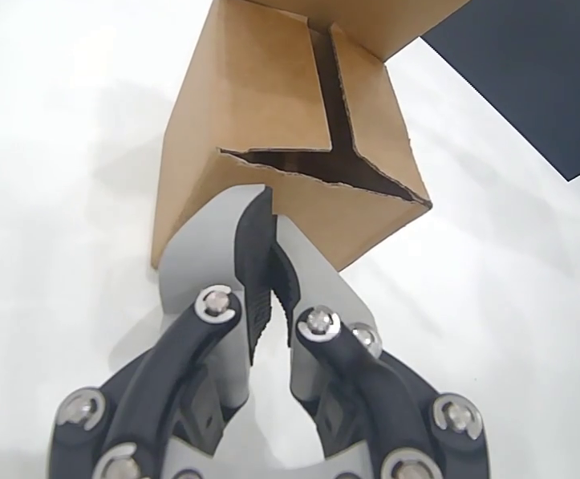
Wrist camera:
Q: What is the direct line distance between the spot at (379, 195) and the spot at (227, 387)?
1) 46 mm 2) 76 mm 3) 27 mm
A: 2)
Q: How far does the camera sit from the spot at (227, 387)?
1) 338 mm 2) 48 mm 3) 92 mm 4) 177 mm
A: 3)
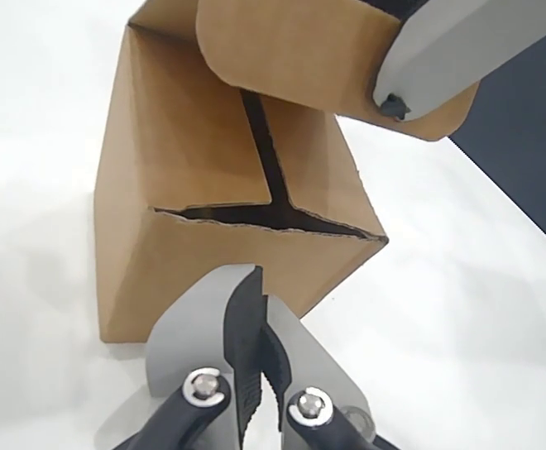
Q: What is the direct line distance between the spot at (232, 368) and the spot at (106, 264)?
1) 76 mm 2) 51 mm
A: 1)
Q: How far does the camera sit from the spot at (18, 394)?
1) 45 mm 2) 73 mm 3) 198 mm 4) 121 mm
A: 4)
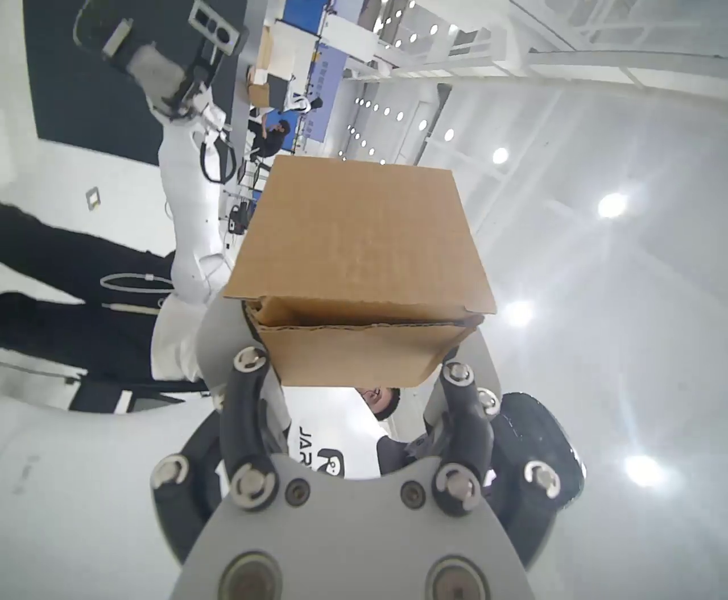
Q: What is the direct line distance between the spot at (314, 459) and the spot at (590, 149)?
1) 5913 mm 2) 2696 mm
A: 1)
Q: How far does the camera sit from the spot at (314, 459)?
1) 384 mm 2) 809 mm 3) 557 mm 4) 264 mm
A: 4)
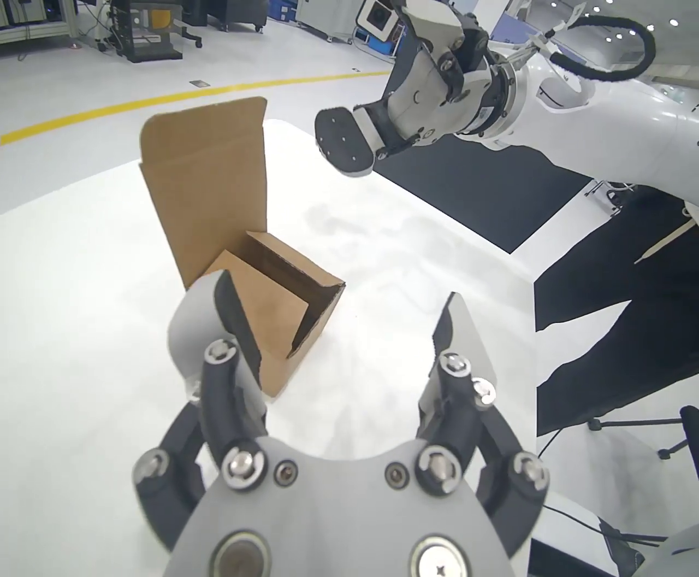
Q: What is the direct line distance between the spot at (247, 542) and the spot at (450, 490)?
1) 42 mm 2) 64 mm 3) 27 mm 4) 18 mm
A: 1)
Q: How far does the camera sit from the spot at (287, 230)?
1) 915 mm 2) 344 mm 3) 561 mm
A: 2)
